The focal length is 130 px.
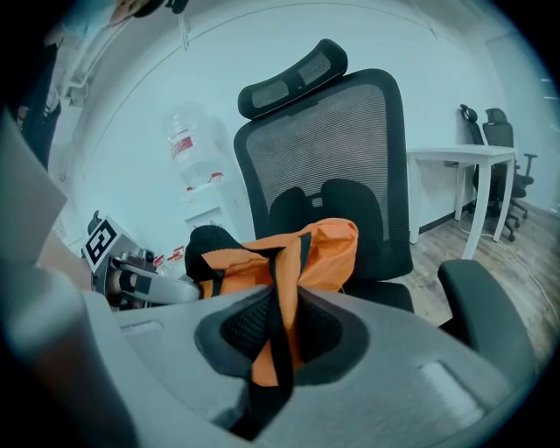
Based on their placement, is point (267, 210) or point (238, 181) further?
point (238, 181)

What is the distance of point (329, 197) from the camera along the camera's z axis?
1.040ft

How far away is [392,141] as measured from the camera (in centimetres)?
21.5

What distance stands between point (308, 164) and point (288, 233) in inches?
8.19

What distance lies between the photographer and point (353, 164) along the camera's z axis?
272mm

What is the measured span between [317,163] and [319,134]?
7.7 cm

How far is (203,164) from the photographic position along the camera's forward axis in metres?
0.592

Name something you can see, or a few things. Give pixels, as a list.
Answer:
- mesh backrest (324,149)

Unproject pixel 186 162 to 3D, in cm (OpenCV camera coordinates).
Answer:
(-47.6, -28.8, 55.0)

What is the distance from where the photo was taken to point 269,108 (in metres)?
0.350

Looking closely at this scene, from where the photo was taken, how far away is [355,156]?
26.5 cm

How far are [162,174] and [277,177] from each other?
1035mm

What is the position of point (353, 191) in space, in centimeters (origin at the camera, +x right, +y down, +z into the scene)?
(16.6, -6.7, 28.5)

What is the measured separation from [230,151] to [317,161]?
2.169 ft

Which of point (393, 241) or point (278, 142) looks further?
point (278, 142)

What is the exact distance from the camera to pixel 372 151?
0.801ft

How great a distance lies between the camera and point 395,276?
28.3 centimetres

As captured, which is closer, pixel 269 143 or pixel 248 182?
pixel 269 143
